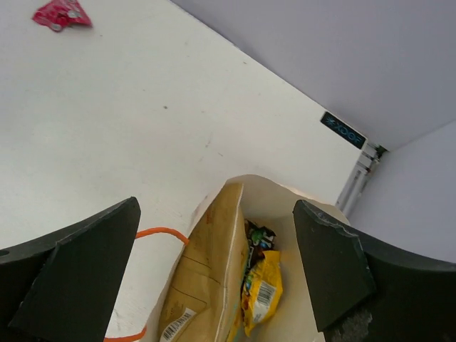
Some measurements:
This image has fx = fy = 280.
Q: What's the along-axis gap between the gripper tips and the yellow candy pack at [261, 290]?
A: 2.4 centimetres
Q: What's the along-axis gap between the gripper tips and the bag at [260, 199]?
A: 9.2 centimetres
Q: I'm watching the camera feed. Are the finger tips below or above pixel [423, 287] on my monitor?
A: Above
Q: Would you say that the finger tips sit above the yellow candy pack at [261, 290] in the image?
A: Yes
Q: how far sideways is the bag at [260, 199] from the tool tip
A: 4.1 centimetres to the right
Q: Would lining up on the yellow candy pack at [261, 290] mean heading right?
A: Yes
